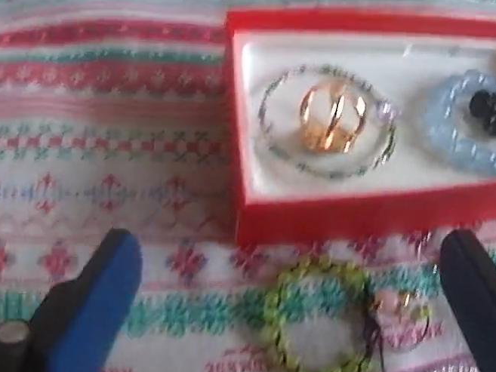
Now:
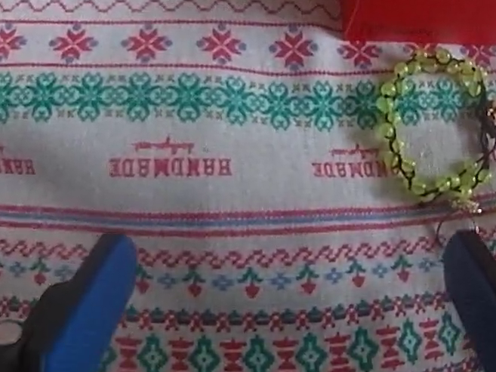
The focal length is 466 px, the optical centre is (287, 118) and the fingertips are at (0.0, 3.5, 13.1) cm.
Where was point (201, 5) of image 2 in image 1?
[104, 224]
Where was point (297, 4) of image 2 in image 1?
[189, 219]
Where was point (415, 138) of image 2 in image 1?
[301, 335]
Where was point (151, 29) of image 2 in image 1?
[61, 246]
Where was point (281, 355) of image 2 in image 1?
out of view
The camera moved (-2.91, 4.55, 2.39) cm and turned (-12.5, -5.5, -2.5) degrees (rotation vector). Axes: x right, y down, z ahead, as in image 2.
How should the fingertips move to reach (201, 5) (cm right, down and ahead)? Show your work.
Same point in image 1: (104, 224)
Lens distortion: too large to triangulate
Depth ≈ 18.0 cm
Right of the camera ≈ -3.4 cm
Down from the camera ≈ -4.5 cm
From the fingertips = (right, down, depth) - fingertips = (-3.4, -4.5, 18.0) - (0.0, 3.5, 13.1) = (-3.4, -8.0, 4.9) cm
Is that point where the fingertips would close? no
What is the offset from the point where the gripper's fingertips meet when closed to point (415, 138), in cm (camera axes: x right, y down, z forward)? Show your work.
Same point in image 1: (301, 335)
Lens distortion: too large to triangulate
Depth ≈ 17.7 cm
Right of the camera = (x - centre x) · depth / focal length = (415 - 287) · 17.7 / 466 = 4.9 cm
Down from the camera = (y - centre y) · depth / focal length = (138 - 118) · 17.7 / 466 = 0.8 cm
From the fingertips = (right, down, depth) - fingertips = (4.9, 0.8, 17.7) - (0.0, 3.5, 13.1) = (4.9, -2.7, 4.6) cm
Is that point where the fingertips would close? no
